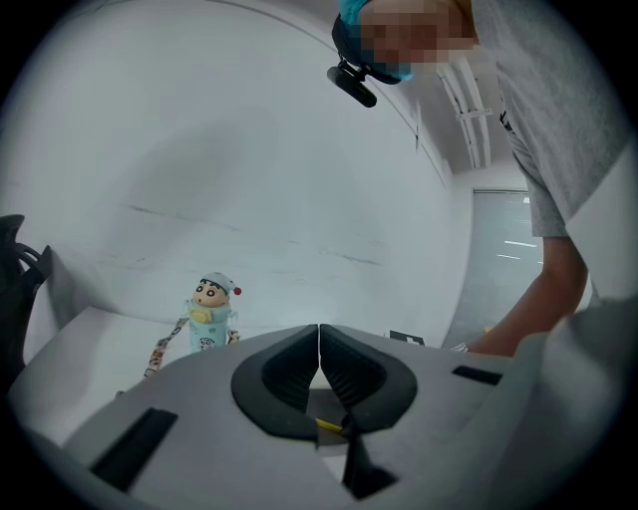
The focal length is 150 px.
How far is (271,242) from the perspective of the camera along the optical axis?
46.1cm

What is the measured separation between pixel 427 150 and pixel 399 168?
2.089 ft

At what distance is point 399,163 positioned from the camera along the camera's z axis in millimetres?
773

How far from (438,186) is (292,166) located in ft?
4.948

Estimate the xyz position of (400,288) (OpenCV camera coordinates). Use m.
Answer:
(0.575, 0.252, 0.966)

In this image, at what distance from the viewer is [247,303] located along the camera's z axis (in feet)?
1.463

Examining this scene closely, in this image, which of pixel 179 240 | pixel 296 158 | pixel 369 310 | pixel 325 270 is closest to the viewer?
pixel 179 240

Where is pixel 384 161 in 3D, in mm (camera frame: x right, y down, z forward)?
(351, -485, 694)

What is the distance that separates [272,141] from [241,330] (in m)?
0.623

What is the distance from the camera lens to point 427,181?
1.029 metres

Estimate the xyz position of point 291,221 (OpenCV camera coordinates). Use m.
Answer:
(-0.089, -0.103, 0.487)

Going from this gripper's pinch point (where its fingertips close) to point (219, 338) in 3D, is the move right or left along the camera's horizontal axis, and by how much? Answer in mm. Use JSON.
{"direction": "left", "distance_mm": 196}

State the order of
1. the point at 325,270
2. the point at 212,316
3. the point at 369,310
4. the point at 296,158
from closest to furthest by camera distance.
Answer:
the point at 212,316, the point at 296,158, the point at 325,270, the point at 369,310

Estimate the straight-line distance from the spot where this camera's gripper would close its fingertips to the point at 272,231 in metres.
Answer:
0.398

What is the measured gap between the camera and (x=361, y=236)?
678 mm

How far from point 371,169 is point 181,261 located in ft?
2.705

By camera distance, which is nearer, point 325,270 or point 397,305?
point 325,270

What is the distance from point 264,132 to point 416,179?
1.038 m

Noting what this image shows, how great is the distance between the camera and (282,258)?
0.489 metres

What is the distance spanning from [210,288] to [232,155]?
363 millimetres

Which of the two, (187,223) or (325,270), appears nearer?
(187,223)

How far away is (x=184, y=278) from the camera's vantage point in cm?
33.7

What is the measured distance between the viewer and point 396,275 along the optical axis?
35.74 inches

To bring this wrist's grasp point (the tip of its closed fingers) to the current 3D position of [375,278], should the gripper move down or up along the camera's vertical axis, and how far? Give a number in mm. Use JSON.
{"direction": "down", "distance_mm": 88}

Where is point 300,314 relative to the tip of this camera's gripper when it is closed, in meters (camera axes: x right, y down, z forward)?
(-0.078, 0.188, 0.449)

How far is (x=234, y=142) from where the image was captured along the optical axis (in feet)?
1.126

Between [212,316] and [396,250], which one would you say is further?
[396,250]
